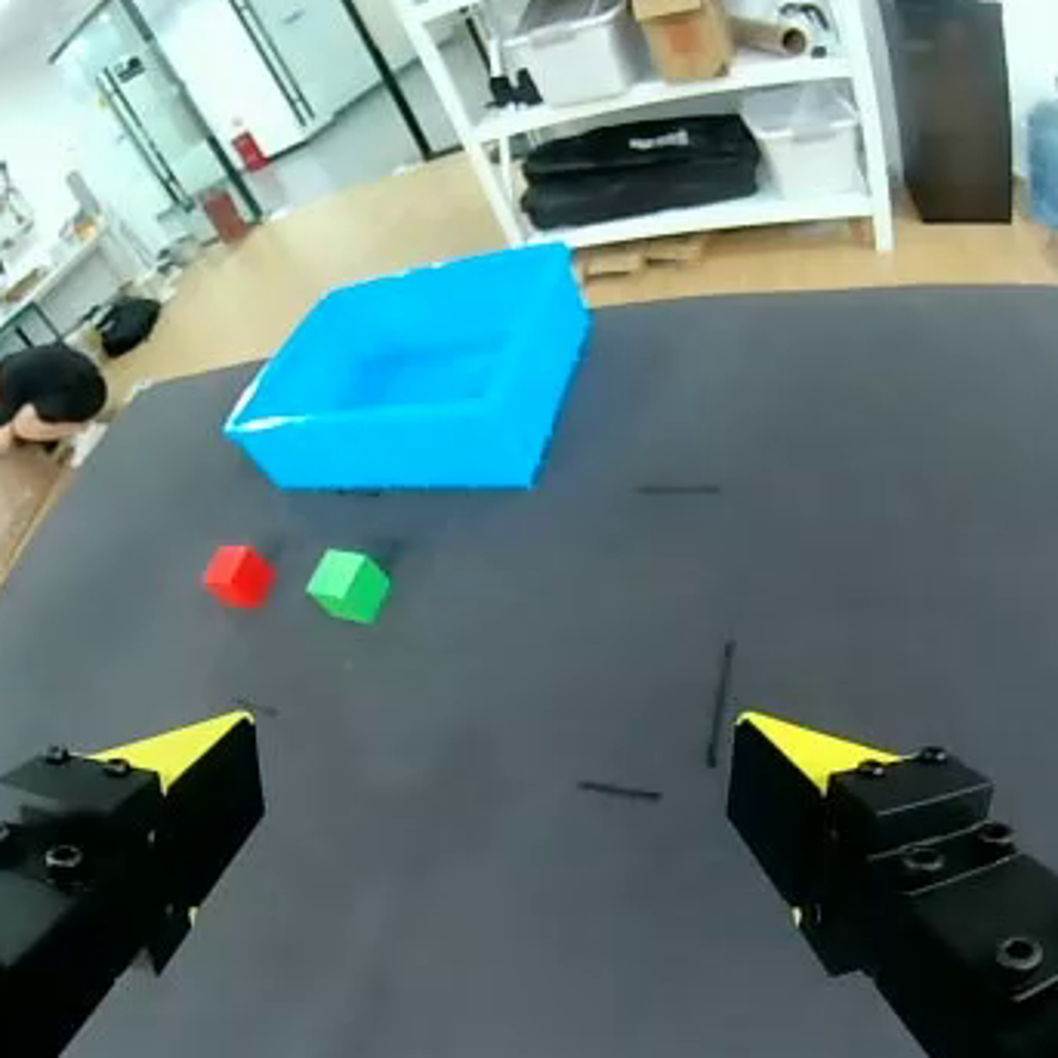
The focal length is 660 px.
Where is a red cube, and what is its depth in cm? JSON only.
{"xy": [239, 575], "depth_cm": 40.4}
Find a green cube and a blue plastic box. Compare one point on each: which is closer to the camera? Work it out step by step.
Green cube: at (350, 584), depth ≈ 35.4 cm
Blue plastic box: at (424, 374), depth ≈ 51.4 cm
Depths: 35.4 < 51.4
Answer: green cube
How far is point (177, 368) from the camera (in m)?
2.75
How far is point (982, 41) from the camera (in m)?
1.03
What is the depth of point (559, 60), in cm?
138.6
